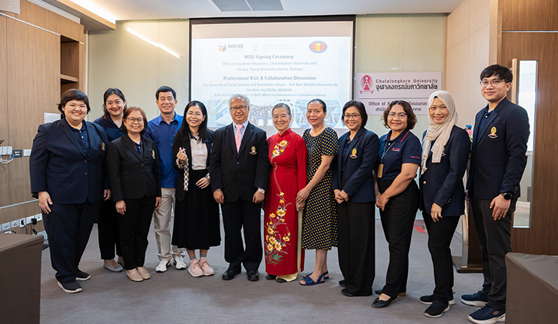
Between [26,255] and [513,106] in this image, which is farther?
[513,106]

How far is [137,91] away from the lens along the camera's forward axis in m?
6.28

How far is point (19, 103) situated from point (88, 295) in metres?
2.69

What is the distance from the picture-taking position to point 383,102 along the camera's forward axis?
5.89m

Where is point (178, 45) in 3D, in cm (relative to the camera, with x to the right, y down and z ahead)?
(-156, -181, 618)

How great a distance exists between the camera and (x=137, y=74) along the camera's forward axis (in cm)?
626

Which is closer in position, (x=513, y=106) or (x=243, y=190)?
(x=513, y=106)

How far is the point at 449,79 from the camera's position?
571 cm

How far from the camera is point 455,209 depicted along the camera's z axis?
8.47 ft

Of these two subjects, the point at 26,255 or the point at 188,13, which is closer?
the point at 26,255

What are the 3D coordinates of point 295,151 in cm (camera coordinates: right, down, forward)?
(13, -8, 314)

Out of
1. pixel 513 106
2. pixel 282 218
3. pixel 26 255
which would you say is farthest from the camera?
pixel 282 218

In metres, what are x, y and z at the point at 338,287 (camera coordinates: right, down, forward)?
(0.48, 1.00, 3.18)

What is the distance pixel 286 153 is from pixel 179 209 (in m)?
1.06

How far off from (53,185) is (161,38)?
383 centimetres

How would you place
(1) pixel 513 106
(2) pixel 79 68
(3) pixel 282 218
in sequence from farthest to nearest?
1. (2) pixel 79 68
2. (3) pixel 282 218
3. (1) pixel 513 106

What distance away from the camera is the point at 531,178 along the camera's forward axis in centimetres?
376

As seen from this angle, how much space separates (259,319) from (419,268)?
1.85 metres

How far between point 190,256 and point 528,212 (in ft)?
10.4

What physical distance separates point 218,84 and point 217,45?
0.59 m

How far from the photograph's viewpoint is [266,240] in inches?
129

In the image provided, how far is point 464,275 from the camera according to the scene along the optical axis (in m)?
3.52

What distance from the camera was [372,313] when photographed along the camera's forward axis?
2.69 meters
